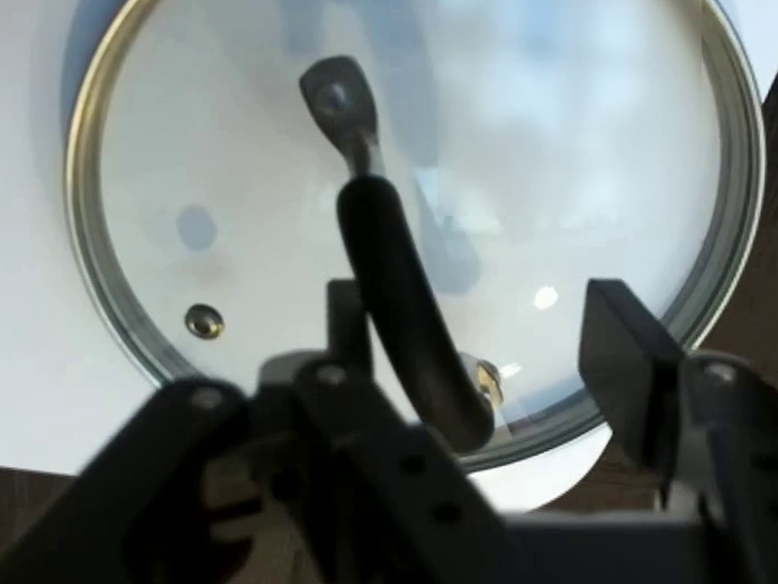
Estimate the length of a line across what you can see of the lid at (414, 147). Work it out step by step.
True size ≈ 16.0 cm
Opposite edges: (94, 59), (750, 239)
Size in the image = sqrt((750 - 94)^2 + (239 - 59)^2) = 680 px
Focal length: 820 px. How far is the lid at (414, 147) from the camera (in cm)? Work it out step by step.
Depth = focal length * true size / size in the image = 820 * 16.0 / 680 = 19.3 cm
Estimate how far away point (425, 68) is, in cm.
18.2
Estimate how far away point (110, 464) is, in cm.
10.3
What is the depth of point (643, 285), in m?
0.210
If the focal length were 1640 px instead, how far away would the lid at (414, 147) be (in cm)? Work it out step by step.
Depth = focal length * true size / size in the image = 1640 * 16.0 / 680 = 38.6 cm
